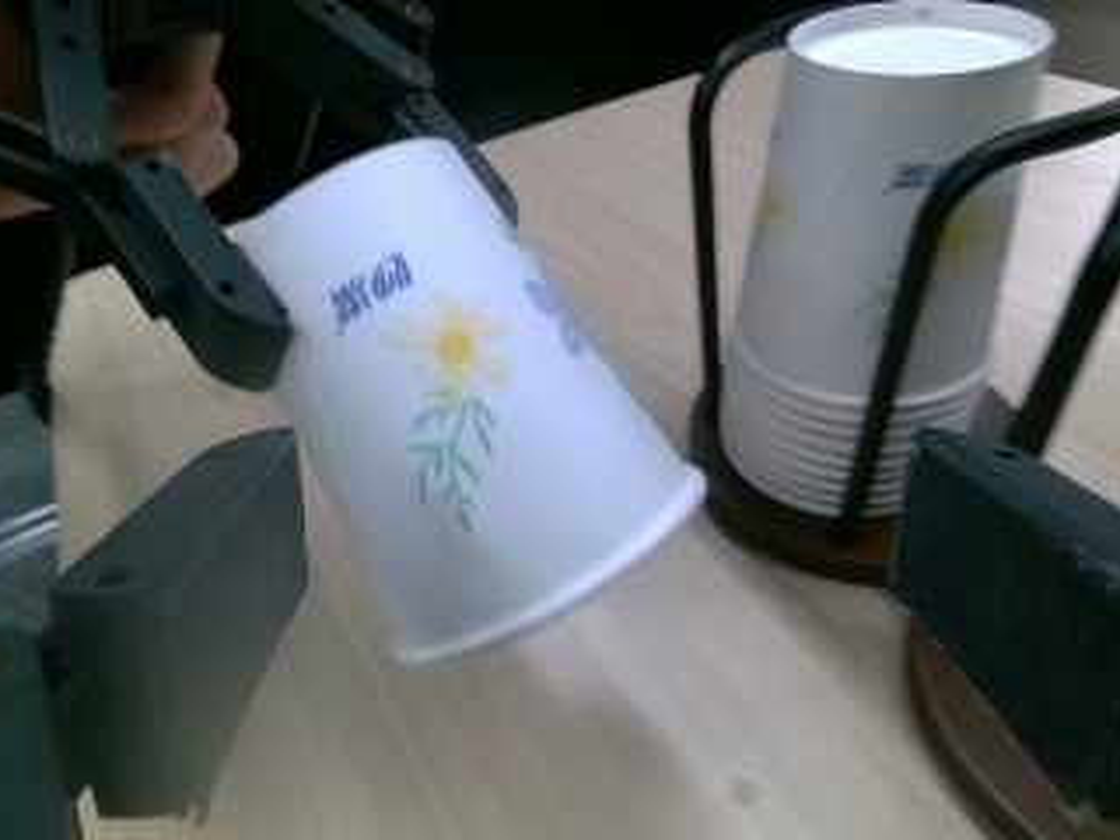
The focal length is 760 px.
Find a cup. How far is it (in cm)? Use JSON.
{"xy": [502, 474], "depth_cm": 12.3}
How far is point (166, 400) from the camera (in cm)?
32.8
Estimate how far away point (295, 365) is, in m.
0.13
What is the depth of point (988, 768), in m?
0.17
